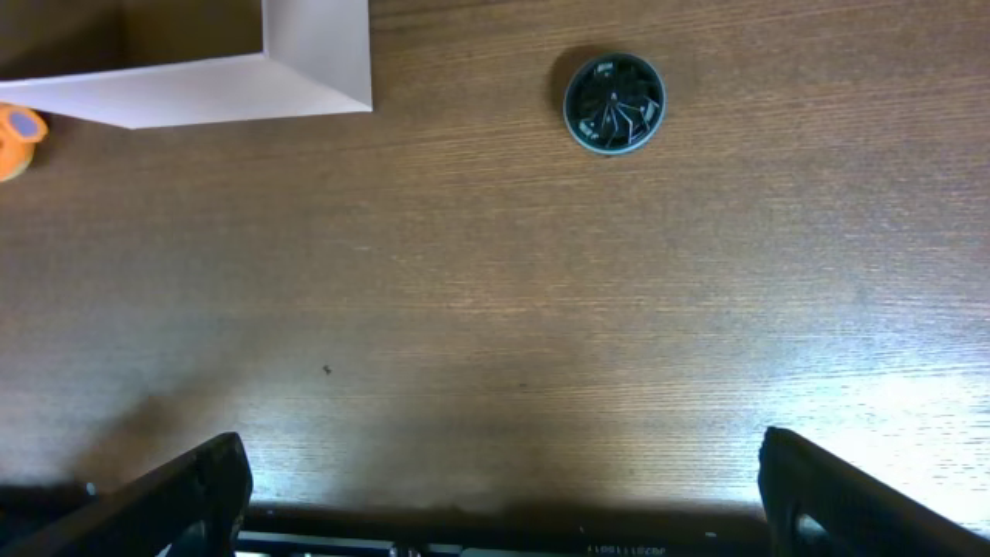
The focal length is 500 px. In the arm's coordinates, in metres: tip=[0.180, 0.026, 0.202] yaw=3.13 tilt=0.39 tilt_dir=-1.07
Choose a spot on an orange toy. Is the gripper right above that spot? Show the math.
Orange toy: at (22, 141)
Spot straight below the gripper: (562, 303)
Error right in the picture ≈ -0.378 m
Error up in the picture ≈ 0.106 m
Picture right, in the arm's axes = (cos(yaw), sin(yaw)) = (cos(3.13), sin(3.13)) = (-1.000, 0.012)
Picture up, in the arm's axes = (-sin(yaw), cos(yaw)) = (-0.012, -1.000)
Move = error right * picture right + error up * picture up = -0.378 * (-1.000, 0.012) + 0.106 * (-0.012, -1.000) = (0.377, -0.111) m
Target = tip + move = (0.180, 0.026) + (0.377, -0.111) = (0.557, -0.085) m
Length of the move = sqrt(0.377^2 + (-0.111)^2) = 0.393 m
Lined up (within 0.02 m)? 0.393 >= 0.02, so no
